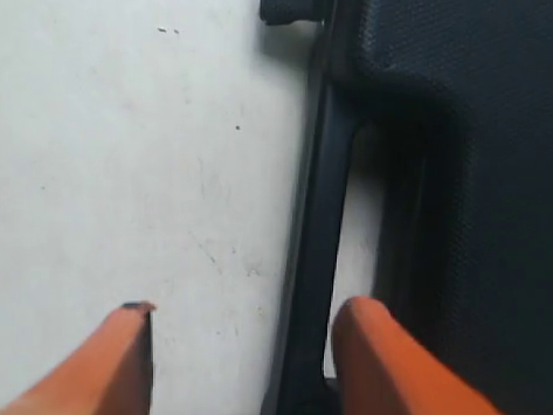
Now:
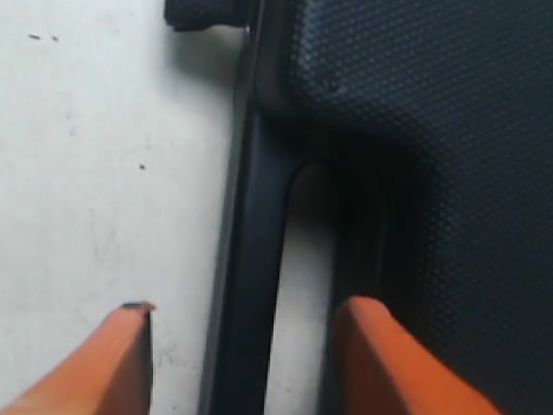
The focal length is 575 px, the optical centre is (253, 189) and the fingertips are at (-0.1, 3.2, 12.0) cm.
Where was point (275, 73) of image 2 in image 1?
[344, 54]
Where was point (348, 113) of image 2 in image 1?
[397, 84]
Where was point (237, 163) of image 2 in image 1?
[314, 124]
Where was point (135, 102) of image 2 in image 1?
[233, 78]
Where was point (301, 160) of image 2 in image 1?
[359, 120]
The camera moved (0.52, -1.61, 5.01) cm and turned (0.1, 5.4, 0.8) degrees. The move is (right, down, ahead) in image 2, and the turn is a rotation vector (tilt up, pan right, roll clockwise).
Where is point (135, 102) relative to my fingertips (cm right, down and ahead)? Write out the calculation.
In image 1: (233, 78)
Lens distortion: small
Without the rotation = (233, 78) rotated by (-0.1, -5.4, -0.8) degrees = (177, 79)
Disparity in x = 177 - 135 = 42 px
Pixels from centre = 177 - 253 = -76 px
Depth = (focal length * move right - pixels from centre * move ahead) / disparity = (575 * 0.52 - (-76) * 5.01) / 42 = (299 - (-380.76)) / 42 = 679.76 / 42 = 16.2 cm
Right of the camera = (x - centre x) * depth / focal length = (135 - 253) * 16.2 / 575 = -3.3 cm
Down from the camera = (y - centre y) * depth / focal length = (102 - 189) * 16.2 / 575 = -2.5 cm
From the fingertips = (right, down, depth) - fingertips = (-3.3, -2.5, 16.2) - (-0.1, 3.2, 12.0) = (-3.2, -5.7, 4.2) cm
Would the fingertips close on that exact spot? no
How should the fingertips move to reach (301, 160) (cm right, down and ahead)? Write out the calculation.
In image 1: (359, 120)
Lens distortion: small
Without the rotation = (359, 120) rotated by (-0.1, -5.4, -0.8) degrees = (303, 121)
Disparity in y = 121 - 160 = -39 px
Pixels from centre = 121 - 189 = -68 px
Depth = (focal length * move down - pixels from centre * move ahead) / disparity = (575 * (-1.61) - (-68) * 5.01) / (-39) = (-925.75 - (-340.68)) / (-39) = -585.07 / (-39) = 15.0 cm
Right of the camera = (x - centre x) * depth / focal length = (301 - 253) * 15.0 / 575 = 1.3 cm
Down from the camera = (y - centre y) * depth / focal length = (160 - 189) * 15.0 / 575 = -0.8 cm
From the fingertips = (right, down, depth) - fingertips = (1.3, -0.8, 15.0) - (-0.1, 3.2, 12.0) = (1.4, -4.0, 3.0) cm
Would the fingertips close on that exact spot? no
